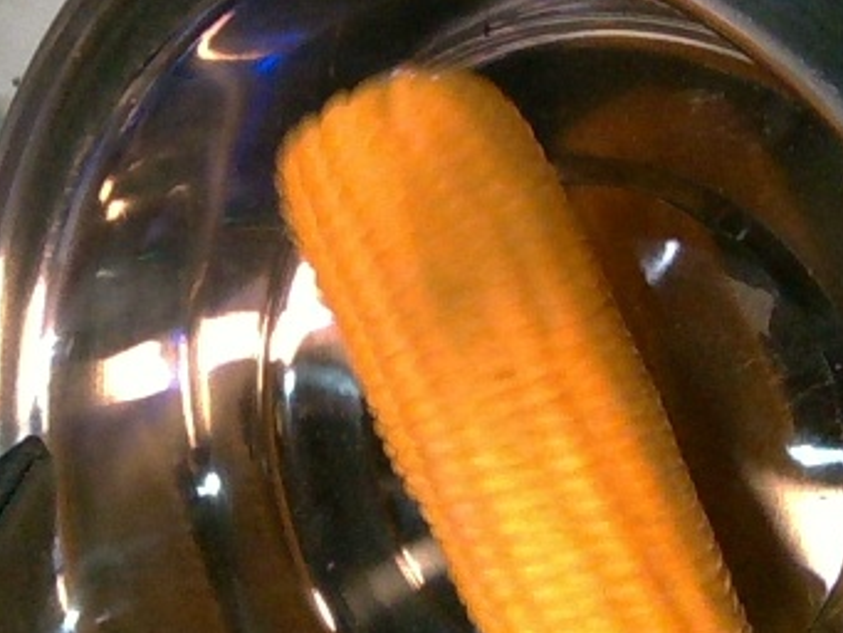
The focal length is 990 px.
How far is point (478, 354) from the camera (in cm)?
18.1
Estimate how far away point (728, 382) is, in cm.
21.0
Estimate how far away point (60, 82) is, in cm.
19.7
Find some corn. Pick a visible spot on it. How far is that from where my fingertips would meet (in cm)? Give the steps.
Where the fingertips would meet: pixel (454, 480), depth: about 10.0 cm
Corn: pixel (456, 466), depth: about 18.5 cm
Ahead = object depth - fingertip depth = 18.5 - 10.0 = 8.5 cm
Right of the fingertips: about 0.7 cm
Down from the fingertips: about 1.6 cm
Distance = sqrt(ahead^2 + right^2 + down^2) = sqrt(8.5^2 + 0.7^2 + 1.6^2) = 8.7 cm
